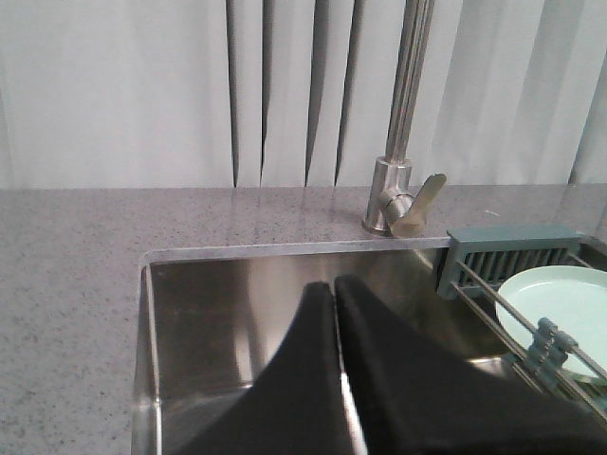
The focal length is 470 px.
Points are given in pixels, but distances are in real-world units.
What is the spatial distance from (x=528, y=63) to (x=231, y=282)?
0.55 m

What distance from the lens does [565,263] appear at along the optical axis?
2.065 ft

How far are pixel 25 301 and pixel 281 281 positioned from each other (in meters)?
0.26

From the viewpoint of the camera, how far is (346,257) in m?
0.55

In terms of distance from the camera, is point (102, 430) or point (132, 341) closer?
point (102, 430)

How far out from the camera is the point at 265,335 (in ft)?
1.83

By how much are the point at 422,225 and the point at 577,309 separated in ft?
0.69

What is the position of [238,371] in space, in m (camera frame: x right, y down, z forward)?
(-0.067, 0.199, 0.565)

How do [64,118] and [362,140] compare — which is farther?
[362,140]

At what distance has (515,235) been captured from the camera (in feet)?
2.01

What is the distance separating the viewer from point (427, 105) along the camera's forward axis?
27.05 inches

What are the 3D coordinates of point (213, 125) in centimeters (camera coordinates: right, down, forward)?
(-10.8, -10.9, 63.2)

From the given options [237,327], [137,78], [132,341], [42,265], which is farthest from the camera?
[137,78]

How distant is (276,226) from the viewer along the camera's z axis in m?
0.58

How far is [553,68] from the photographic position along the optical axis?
72.1cm

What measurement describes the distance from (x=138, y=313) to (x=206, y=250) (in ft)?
0.40

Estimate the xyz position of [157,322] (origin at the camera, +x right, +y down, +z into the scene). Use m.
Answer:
(-0.148, 0.127, 0.510)

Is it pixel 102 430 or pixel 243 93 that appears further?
pixel 243 93

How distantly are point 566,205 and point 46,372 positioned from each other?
73.6cm

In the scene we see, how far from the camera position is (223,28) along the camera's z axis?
1.921 ft

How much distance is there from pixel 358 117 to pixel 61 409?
1.678 ft

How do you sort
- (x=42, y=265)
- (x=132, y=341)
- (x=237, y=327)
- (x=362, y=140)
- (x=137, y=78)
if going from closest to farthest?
(x=132, y=341), (x=42, y=265), (x=237, y=327), (x=137, y=78), (x=362, y=140)

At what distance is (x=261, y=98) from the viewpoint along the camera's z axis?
2.081ft
